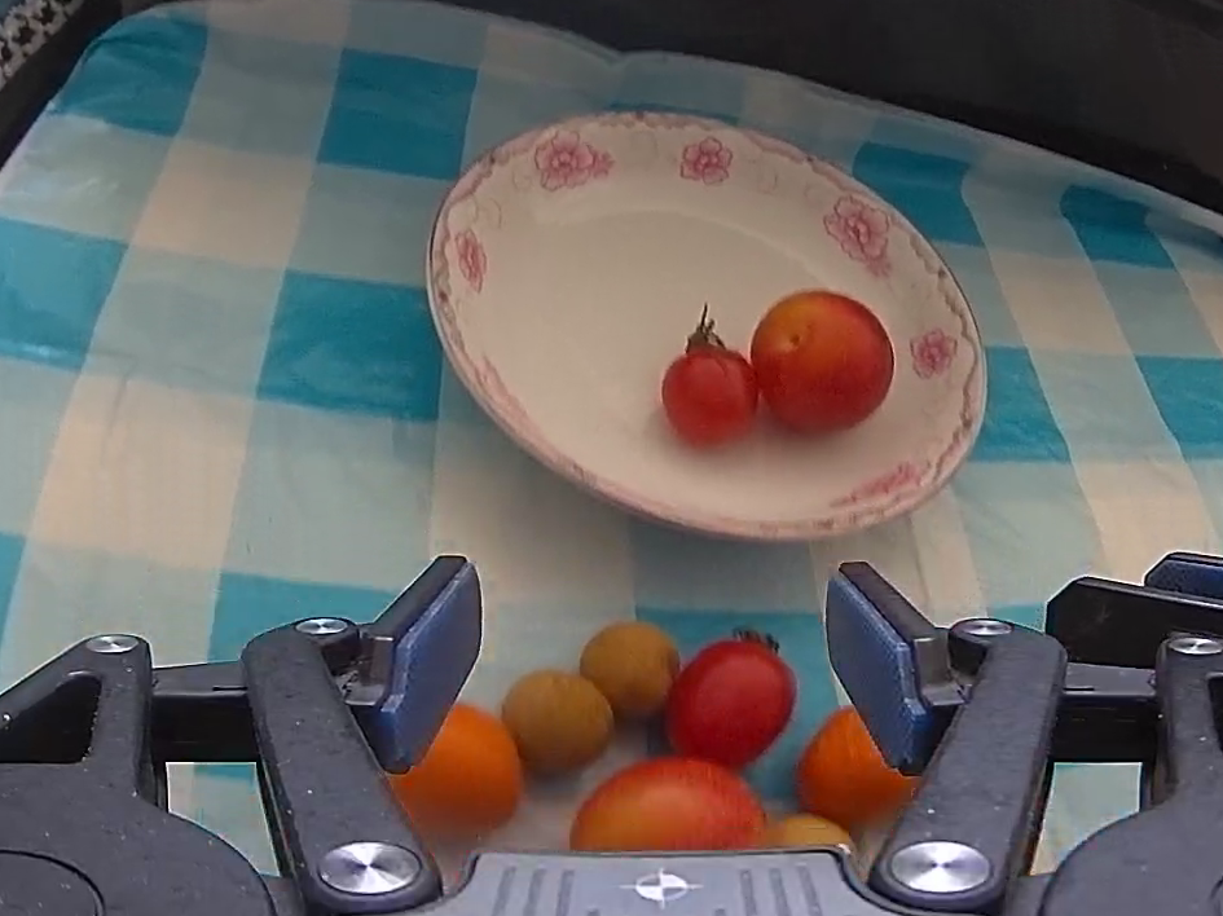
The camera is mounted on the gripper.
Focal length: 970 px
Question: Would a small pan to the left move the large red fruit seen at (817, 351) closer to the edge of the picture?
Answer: Yes.

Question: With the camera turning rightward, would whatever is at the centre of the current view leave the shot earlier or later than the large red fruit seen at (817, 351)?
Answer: Earlier.

